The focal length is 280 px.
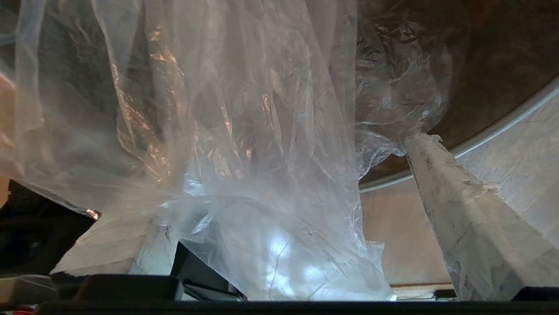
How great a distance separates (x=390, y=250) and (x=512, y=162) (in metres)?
0.38

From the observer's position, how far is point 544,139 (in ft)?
1.77

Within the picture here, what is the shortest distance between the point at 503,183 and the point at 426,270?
0.39 metres

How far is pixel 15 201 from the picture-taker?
1.384 feet

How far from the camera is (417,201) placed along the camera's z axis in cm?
66.0

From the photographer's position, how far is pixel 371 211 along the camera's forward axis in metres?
0.69

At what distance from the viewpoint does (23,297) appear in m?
0.37

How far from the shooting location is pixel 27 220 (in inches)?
15.32

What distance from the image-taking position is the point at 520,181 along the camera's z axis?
24.33 inches

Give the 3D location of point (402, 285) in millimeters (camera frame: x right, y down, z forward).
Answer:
(413, 427, 944)

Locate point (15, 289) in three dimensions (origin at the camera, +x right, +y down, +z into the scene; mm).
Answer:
(-332, 164, 352)

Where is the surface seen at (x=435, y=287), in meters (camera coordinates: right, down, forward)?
(0.526, 0.436, 0.946)

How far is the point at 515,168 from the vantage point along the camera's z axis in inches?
23.26

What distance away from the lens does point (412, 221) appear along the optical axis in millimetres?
710
